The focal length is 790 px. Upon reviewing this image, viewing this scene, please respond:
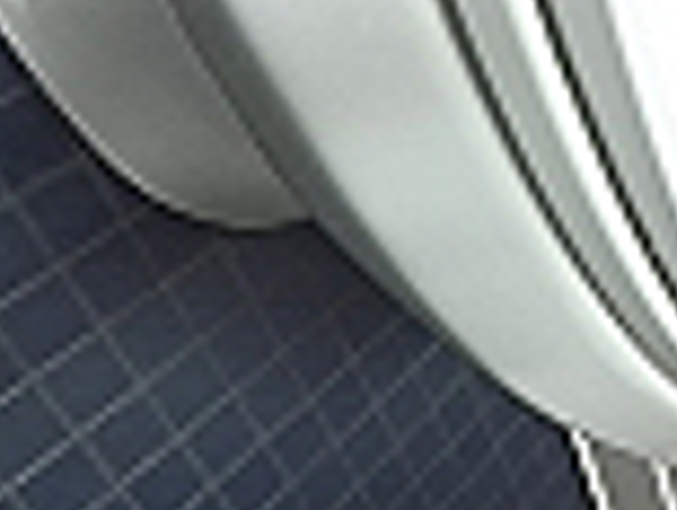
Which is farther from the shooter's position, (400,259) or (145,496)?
(145,496)

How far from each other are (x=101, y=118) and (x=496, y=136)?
0.40m

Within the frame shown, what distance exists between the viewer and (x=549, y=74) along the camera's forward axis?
161 millimetres

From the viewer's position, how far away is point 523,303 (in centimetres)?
21.3

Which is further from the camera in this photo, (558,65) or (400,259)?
(400,259)

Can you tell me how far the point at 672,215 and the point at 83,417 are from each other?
19.25 inches

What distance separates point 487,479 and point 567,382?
0.61m

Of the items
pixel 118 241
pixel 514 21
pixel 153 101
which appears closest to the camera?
pixel 514 21

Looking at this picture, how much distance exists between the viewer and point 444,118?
18.1 centimetres

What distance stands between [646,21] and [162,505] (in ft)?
1.78

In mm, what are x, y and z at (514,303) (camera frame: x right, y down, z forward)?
(49, 13, 215)

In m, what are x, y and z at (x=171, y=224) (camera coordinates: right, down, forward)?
(-0.117, -0.021, 0.604)

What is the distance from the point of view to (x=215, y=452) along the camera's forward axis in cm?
62.8

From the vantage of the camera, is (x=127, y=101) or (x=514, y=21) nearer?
(x=514, y=21)

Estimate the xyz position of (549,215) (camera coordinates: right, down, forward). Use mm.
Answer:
(52, -10, 190)

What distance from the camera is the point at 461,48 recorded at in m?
0.17

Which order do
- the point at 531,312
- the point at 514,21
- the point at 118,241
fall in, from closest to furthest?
the point at 514,21
the point at 531,312
the point at 118,241

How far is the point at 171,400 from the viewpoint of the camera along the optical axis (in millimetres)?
607

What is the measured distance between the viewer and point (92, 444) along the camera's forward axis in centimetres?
57.6

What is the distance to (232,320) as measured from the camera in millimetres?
633

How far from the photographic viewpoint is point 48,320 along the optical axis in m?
0.56

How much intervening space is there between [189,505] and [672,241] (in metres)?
0.52

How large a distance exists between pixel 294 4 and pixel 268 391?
500mm
